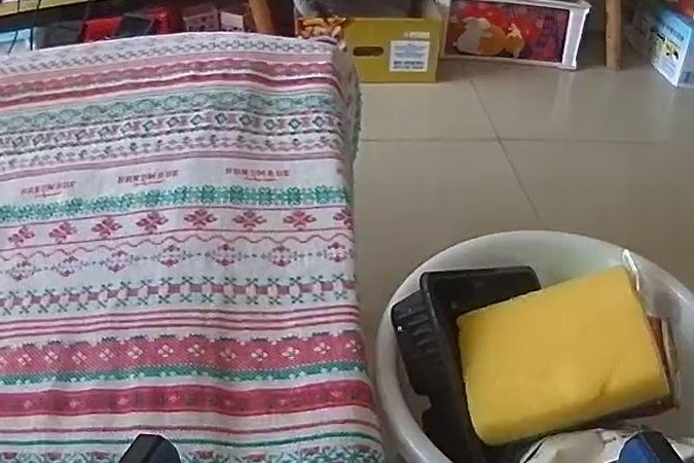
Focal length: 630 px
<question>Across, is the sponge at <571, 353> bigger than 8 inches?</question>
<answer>no</answer>
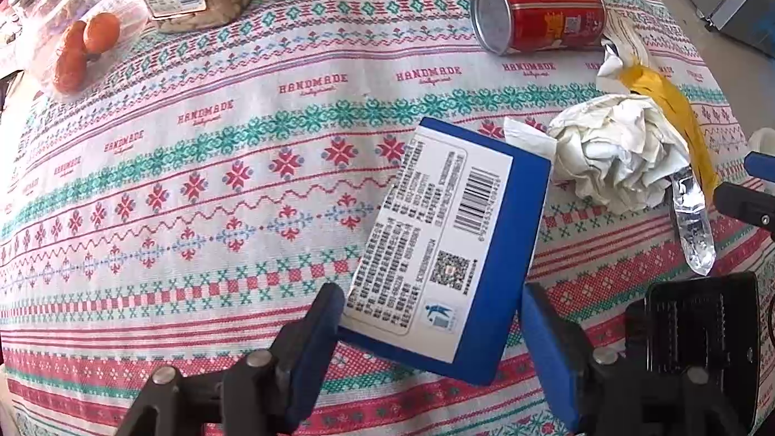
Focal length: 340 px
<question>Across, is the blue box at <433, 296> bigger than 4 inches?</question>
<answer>no</answer>
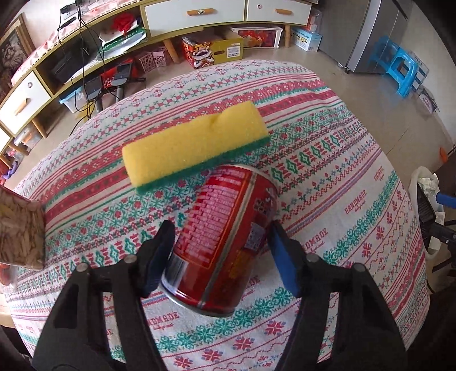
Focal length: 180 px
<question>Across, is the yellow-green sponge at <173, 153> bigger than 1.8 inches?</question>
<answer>no</answer>
